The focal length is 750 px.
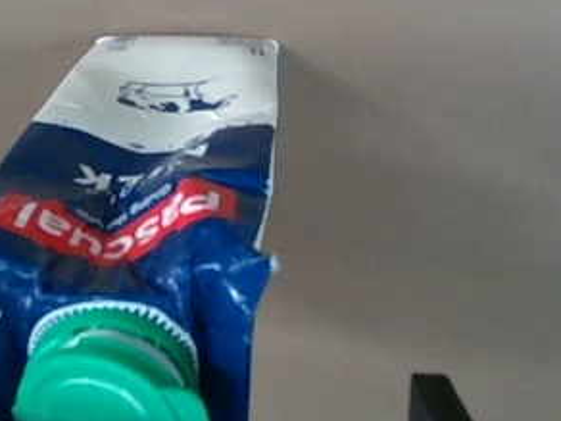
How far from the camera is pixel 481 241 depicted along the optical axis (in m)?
0.333

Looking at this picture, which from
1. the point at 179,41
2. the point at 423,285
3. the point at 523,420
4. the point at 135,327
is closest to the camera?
the point at 135,327

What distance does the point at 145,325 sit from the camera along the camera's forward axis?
130mm

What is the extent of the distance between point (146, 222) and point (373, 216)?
0.189 m

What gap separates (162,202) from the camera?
6.16 inches

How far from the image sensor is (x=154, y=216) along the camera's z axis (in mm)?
153

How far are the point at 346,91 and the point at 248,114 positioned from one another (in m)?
0.100

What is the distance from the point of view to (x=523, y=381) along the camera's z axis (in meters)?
0.362

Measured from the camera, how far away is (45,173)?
168 mm

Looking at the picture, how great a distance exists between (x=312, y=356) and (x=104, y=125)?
0.190m

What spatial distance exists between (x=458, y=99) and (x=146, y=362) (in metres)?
0.217

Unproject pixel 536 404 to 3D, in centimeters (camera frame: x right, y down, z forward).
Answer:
(12.0, 9.0, 36.7)

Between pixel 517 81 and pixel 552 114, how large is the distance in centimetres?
2.1

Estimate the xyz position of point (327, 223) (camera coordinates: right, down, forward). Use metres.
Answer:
(0.020, 0.005, 0.329)

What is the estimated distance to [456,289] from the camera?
342 mm

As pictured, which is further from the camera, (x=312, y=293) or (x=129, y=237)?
(x=312, y=293)

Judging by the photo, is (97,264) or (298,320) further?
(298,320)

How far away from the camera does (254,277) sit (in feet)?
0.437

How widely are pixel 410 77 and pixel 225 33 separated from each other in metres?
0.077

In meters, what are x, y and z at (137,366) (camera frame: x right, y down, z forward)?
(-0.023, 0.025, 0.124)

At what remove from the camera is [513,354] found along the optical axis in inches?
14.02

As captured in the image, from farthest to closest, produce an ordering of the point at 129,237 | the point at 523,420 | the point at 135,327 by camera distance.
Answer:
the point at 523,420, the point at 129,237, the point at 135,327
